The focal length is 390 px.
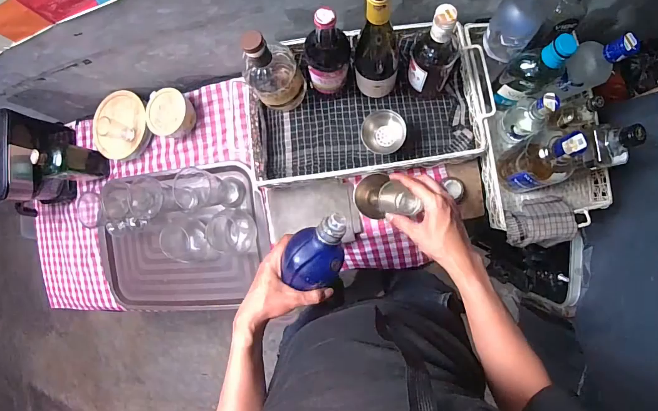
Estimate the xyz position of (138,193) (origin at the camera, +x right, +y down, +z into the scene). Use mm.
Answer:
(-425, -14, 786)

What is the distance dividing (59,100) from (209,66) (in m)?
0.41

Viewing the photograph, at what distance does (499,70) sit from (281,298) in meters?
0.52

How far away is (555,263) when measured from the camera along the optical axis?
773 mm

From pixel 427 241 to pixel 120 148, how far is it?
2.250 ft

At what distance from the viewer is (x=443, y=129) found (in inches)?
27.33

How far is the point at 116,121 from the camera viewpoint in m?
0.76

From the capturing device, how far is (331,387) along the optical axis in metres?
0.36

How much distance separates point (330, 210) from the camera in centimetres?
70.6

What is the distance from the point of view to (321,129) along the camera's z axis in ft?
2.37

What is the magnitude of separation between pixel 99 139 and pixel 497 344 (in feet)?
2.86

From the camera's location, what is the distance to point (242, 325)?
50.3 cm

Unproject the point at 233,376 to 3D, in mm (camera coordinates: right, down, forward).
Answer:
(-131, 234, 478)

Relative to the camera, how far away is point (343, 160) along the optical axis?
72.2 cm

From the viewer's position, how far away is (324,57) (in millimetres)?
539

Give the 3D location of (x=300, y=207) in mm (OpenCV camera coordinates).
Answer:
(-51, 5, 712)

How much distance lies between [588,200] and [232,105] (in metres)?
0.78
